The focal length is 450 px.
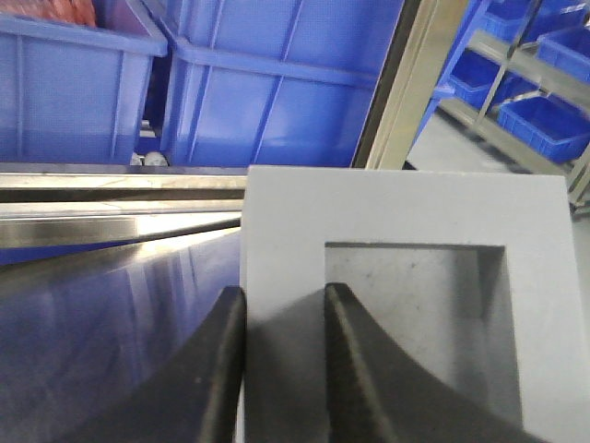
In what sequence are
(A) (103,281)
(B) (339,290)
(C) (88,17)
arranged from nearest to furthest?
(B) (339,290) → (A) (103,281) → (C) (88,17)

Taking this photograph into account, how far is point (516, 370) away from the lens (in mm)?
120

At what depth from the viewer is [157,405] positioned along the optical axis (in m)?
0.068

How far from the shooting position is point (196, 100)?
0.588m

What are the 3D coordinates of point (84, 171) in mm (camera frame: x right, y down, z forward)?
(-231, -36, 527)

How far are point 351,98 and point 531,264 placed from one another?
57.8 centimetres

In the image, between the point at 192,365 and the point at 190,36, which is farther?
the point at 190,36

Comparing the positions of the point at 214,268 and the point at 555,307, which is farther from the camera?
the point at 214,268

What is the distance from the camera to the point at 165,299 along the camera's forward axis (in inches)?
19.29

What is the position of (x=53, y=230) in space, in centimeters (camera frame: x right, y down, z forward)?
(-25.2, 3.0, 49.9)

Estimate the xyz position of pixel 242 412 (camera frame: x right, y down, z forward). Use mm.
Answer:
(-11, 52, 114)

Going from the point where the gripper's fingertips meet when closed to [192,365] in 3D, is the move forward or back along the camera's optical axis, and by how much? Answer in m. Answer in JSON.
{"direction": "back", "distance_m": 0.040}

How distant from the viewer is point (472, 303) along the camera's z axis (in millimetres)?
133

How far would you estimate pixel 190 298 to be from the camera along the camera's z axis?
498 millimetres

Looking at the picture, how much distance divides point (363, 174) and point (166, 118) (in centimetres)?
53.4

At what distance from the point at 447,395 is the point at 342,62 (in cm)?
61.4

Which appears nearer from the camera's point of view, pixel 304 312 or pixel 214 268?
pixel 304 312

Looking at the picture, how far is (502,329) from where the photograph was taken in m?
0.125

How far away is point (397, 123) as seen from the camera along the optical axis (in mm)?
626

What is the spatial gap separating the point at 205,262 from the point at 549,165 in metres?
2.359

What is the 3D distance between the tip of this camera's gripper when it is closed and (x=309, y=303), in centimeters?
0.8

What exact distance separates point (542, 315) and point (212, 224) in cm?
51.8

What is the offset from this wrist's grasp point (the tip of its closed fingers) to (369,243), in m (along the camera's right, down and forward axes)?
(0.022, -0.019, 0.001)

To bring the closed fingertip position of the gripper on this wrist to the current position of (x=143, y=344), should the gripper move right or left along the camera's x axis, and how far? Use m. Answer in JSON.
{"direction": "left", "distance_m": 0.136}

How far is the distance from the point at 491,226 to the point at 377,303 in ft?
0.124

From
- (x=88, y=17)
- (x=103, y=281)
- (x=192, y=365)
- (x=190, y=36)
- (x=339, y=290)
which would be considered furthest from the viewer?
(x=88, y=17)

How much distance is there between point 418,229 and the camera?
12.4 centimetres
